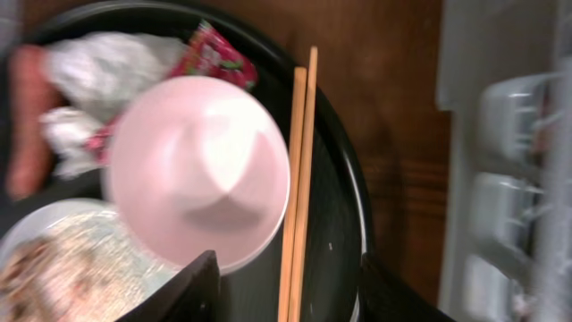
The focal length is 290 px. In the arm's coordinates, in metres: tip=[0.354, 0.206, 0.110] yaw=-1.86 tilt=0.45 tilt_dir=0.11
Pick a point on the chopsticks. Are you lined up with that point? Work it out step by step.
Chopsticks: pixel (299, 179)
Where the gripper would land: (313, 205)
Gap right in the image ≈ -0.007 m
Gap up in the image ≈ 0.021 m
Image right, in the arm's axes = (cos(yaw), sin(yaw)) = (cos(-1.86), sin(-1.86)) = (-0.285, -0.958)
Image up, in the arm's axes = (-sin(yaw), cos(yaw)) = (0.958, -0.285)
Move = gap right · image right + gap up · image up = -0.007 · (-0.285, -0.958) + 0.021 · (0.958, -0.285) = (0.022, 0.001) m
New position = tip + move = (0.354, 0.206) + (0.022, 0.001) = (0.376, 0.207) m
Length of the move = √(0.022² + 0.001²) = 0.022 m
Lined up (within 0.02 m)? 0.022 ≥ 0.02, so no
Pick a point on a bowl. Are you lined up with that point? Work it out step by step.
Bowl: pixel (201, 170)
Where the gripper would land: (313, 205)
Gap right in the image ≈ -0.086 m
Gap up in the image ≈ 0.025 m
Image right, in the arm's axes = (cos(yaw), sin(yaw)) = (cos(-1.86), sin(-1.86)) = (-0.285, -0.958)
Image up, in the arm's axes = (-sin(yaw), cos(yaw)) = (0.958, -0.285)
Move = gap right · image right + gap up · image up = -0.086 · (-0.285, -0.958) + 0.025 · (0.958, -0.285) = (0.048, 0.075) m
New position = tip + move = (0.354, 0.206) + (0.048, 0.075) = (0.402, 0.281) m
Length of the move = √(0.048² + 0.075²) = 0.089 m
Lined up (within 0.02 m)? 0.089 ≥ 0.02, so no
